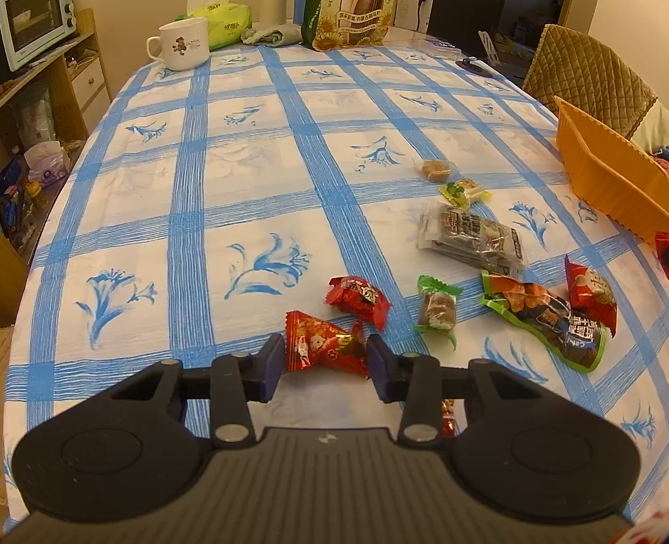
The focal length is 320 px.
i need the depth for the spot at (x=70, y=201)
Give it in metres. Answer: 0.227 m
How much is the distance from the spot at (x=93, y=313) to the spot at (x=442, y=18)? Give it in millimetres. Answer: 1176 mm
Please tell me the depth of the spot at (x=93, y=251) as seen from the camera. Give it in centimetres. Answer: 19.7 cm
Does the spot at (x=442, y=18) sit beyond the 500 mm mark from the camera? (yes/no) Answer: yes
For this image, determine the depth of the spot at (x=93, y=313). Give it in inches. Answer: 6.7 in
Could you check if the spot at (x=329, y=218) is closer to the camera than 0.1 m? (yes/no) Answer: no
